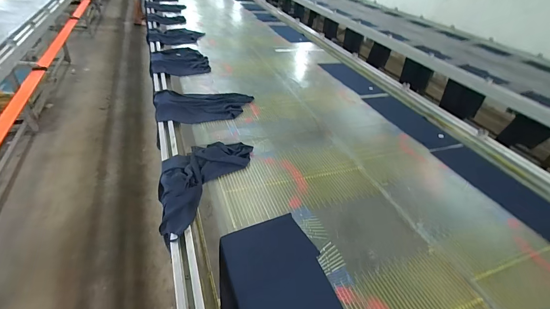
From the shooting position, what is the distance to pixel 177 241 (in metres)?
0.674

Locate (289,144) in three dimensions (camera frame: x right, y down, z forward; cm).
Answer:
(5.7, -3.9, 110.1)

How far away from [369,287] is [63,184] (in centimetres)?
198.8

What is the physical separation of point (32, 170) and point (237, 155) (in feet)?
5.837

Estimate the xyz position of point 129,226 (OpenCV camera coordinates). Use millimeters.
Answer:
(-818, 405, 1606)

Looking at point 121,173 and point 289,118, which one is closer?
point 289,118

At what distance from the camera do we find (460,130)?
131.1 cm

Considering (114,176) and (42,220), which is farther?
(114,176)

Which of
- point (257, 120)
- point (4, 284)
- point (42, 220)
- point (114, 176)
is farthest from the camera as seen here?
point (114, 176)

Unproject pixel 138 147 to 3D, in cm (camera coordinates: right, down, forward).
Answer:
(-105.9, -5.4, 221.2)

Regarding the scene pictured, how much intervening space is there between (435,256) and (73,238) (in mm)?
1718

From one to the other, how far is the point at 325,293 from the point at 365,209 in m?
0.318

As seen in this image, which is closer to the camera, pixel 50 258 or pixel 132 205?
pixel 50 258

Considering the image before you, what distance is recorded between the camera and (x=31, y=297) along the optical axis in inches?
51.35

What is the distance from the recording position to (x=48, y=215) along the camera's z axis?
1642mm

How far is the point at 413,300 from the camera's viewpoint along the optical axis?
647mm

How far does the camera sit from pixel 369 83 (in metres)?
1.678

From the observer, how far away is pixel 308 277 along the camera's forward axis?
2.077ft

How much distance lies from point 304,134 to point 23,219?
1.639m

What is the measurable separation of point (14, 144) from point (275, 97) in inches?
77.48

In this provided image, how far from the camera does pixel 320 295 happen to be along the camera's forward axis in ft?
1.996

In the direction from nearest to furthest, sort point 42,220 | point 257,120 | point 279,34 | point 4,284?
point 257,120
point 4,284
point 42,220
point 279,34

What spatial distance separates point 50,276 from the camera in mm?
1379
